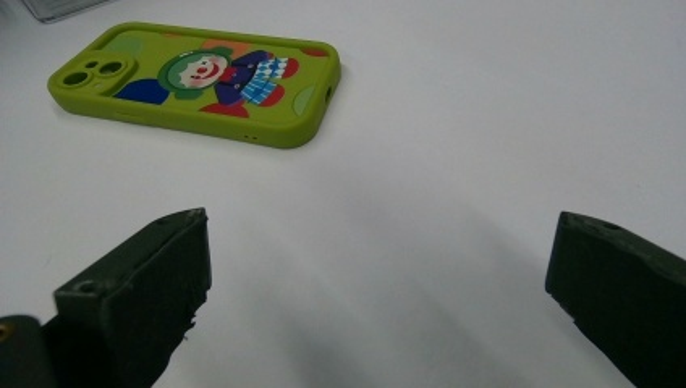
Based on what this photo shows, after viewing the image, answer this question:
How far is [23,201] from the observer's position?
16.0 cm

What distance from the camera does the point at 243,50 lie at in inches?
8.08

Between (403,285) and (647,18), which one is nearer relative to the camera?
(403,285)

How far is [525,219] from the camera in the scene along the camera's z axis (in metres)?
0.146

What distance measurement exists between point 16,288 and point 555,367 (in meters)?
0.198

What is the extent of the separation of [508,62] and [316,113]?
4.89 inches

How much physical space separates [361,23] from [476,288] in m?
0.192

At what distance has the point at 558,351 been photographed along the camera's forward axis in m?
0.116

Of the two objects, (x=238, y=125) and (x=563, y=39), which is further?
(x=563, y=39)

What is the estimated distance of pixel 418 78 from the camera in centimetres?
20.3

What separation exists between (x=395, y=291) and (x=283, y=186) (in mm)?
68

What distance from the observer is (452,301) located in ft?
0.418

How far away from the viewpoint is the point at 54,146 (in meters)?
0.179

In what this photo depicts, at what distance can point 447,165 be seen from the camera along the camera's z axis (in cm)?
16.4

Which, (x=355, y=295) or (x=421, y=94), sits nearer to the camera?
(x=355, y=295)

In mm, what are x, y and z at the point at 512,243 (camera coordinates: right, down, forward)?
(67, 20, 140)

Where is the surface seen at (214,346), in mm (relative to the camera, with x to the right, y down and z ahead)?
(-44, 53, 121)

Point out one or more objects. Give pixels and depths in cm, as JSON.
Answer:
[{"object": "green phone case", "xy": [198, 80], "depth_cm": 19.0}]
